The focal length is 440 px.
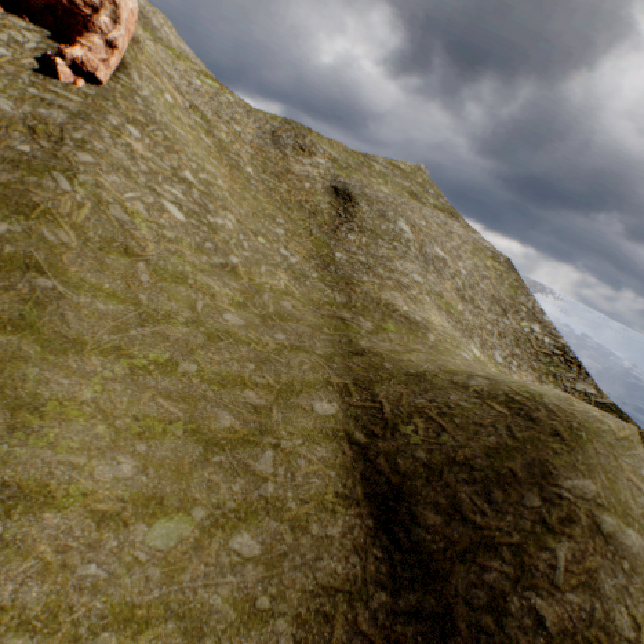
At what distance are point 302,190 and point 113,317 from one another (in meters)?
27.9

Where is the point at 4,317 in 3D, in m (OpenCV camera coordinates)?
(-11.43, -0.09, 16.11)

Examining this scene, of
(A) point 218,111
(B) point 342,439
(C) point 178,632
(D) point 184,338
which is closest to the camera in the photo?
(C) point 178,632

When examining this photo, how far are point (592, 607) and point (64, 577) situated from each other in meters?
15.6

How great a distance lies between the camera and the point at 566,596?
1319 cm

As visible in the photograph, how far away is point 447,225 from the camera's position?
56.7 meters

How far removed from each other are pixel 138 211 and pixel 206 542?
1759 cm

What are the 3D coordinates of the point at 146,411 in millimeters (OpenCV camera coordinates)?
(-6436, 3346, 16125)

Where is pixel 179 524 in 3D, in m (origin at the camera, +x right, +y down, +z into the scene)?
(-4.51, 6.47, 13.65)

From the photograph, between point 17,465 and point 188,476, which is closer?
point 17,465

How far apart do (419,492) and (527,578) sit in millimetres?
4191

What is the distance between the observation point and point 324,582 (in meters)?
13.5

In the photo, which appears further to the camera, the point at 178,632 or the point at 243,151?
the point at 243,151

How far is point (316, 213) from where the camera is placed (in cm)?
3987

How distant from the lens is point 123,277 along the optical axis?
67.2ft

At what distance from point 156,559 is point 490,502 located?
11.2 m

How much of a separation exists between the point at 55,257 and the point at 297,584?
1604 cm

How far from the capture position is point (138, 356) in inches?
702

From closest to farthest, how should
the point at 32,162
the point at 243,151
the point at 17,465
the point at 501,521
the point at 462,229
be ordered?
the point at 17,465, the point at 501,521, the point at 32,162, the point at 243,151, the point at 462,229

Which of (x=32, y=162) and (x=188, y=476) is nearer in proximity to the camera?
(x=188, y=476)

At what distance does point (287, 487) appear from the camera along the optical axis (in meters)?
15.9

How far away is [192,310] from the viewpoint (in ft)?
71.0

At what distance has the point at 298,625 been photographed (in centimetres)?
1263
